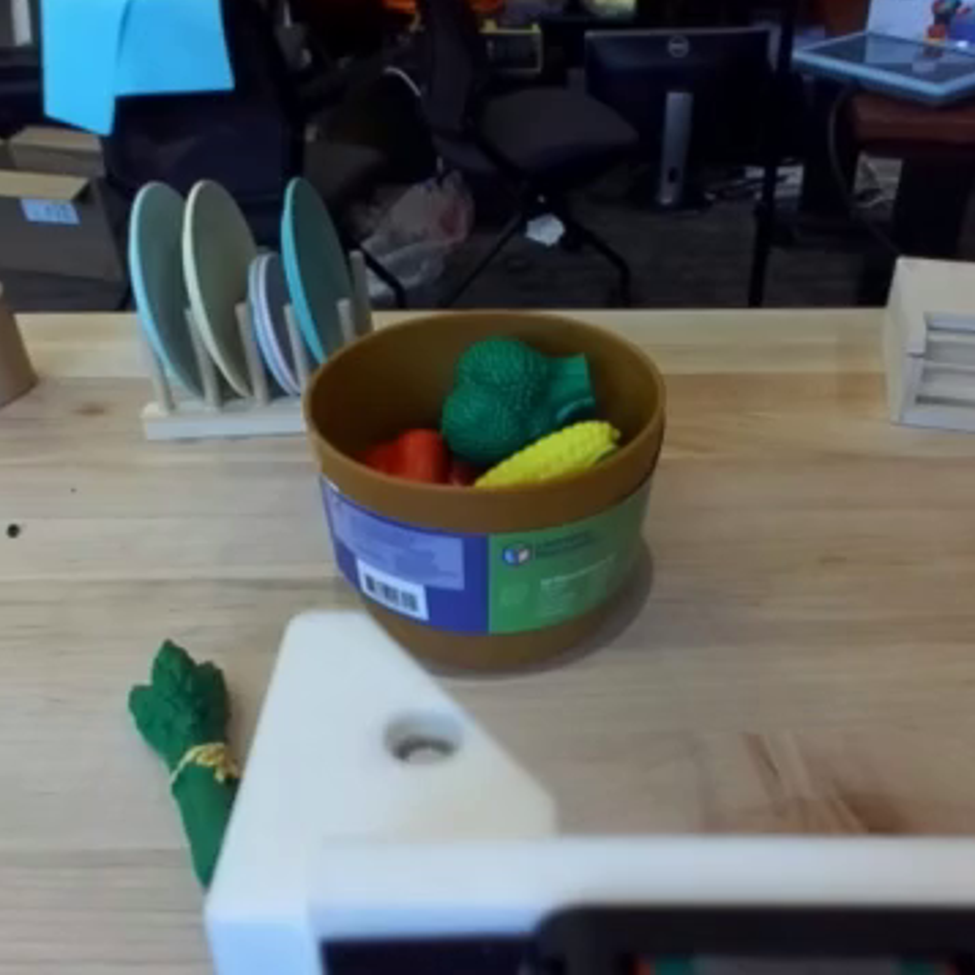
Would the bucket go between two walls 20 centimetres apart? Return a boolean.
true
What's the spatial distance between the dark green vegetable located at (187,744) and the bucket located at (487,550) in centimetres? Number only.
12.3
